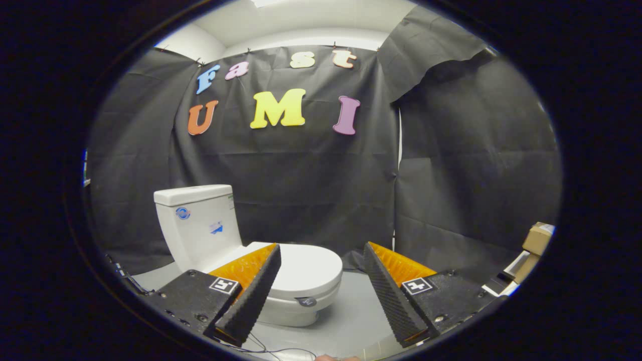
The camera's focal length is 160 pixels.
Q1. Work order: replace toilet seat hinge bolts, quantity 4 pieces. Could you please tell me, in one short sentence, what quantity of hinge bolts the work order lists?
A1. The work order lists 4 pieces.

Q2. How far away from the viewer does point (205,161) sit?
A2. 101.5 cm.

Q3. depth of the white tank at (198,220)
A3. 42.1 cm.

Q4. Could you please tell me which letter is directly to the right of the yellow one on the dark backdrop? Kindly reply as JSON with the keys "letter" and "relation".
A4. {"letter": "I", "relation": "right of the yellow letter"}

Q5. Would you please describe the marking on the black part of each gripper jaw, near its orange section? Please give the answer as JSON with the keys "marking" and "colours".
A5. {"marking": "square printed tag with a blocky pattern", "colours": ["black", "white"]}

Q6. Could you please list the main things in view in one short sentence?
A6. In view are a white toilet, colourful letters, dark fabric curtains, a pale floor, two gripper jaws and some boxes at the right edge.

